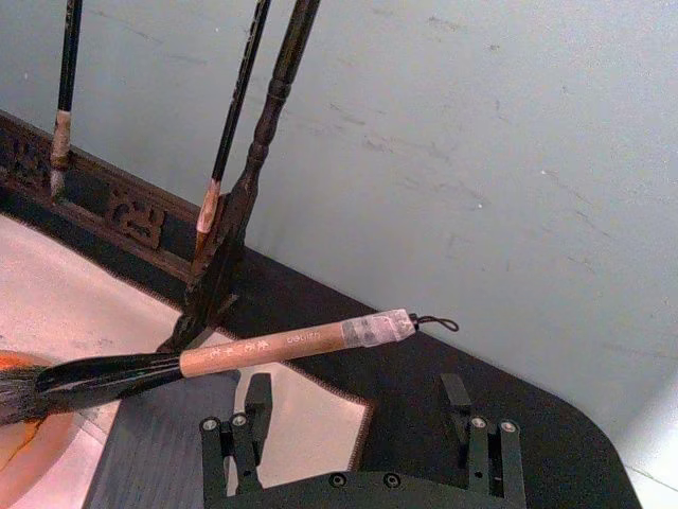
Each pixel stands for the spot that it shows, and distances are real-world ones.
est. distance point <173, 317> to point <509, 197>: 33 cm.
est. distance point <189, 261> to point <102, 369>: 12 cm.
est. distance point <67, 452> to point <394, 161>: 35 cm.
